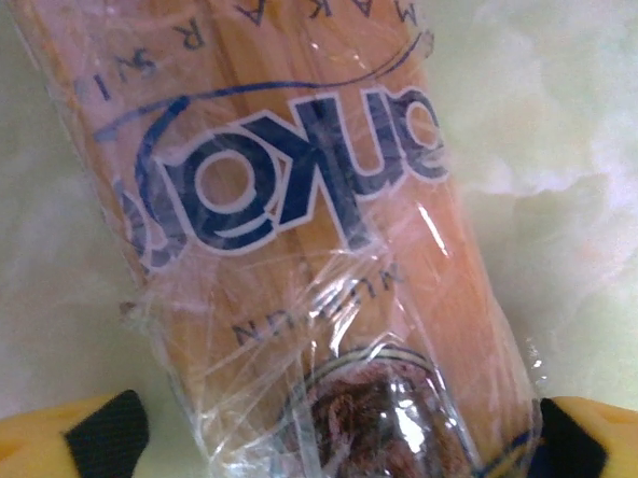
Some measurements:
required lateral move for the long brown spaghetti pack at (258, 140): left
